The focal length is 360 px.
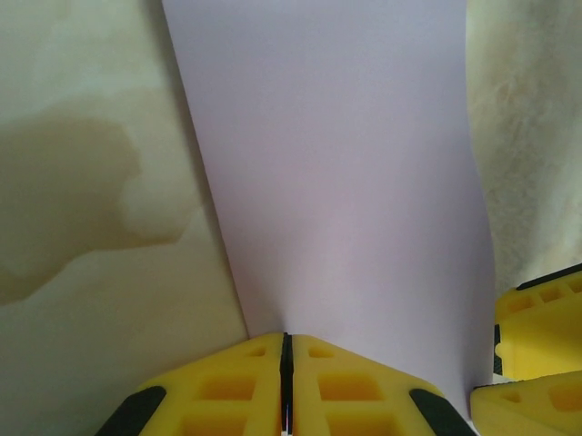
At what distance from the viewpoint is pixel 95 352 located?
0.067 meters

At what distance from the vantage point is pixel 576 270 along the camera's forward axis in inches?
5.84

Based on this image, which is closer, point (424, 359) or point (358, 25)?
point (358, 25)

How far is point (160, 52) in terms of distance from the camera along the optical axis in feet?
0.204

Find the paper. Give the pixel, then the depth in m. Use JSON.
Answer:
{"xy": [337, 181], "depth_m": 0.094}

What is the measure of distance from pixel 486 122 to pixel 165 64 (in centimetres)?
11.9

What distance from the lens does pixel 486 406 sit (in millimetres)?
114

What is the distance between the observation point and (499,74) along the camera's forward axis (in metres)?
0.130

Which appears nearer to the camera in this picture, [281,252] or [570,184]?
[281,252]

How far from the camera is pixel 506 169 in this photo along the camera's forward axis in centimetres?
15.0

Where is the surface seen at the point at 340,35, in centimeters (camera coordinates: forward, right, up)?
(8.4, 1.3, 4.4)

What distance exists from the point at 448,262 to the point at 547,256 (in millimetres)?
113

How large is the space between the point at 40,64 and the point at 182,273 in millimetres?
43

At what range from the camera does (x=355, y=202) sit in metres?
0.099

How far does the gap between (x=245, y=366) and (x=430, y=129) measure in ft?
0.292

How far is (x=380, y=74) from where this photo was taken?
9.4cm

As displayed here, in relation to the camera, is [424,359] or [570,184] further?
[570,184]

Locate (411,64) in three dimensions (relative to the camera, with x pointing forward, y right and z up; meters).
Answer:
(0.101, 0.036, 0.045)
